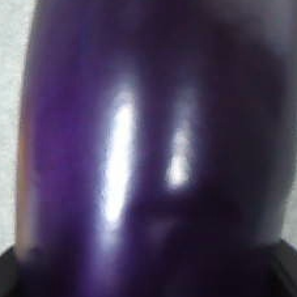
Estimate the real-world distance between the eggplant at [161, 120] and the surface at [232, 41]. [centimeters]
About 1.5 cm, straight-line.
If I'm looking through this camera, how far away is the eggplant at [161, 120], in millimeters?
That's 78 mm.
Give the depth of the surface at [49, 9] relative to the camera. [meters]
0.086 m.
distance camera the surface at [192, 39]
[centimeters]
It's roughly 7.8 cm from the lens.
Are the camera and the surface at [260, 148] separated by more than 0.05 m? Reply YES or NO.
YES.
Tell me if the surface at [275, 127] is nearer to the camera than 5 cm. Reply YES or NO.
NO.
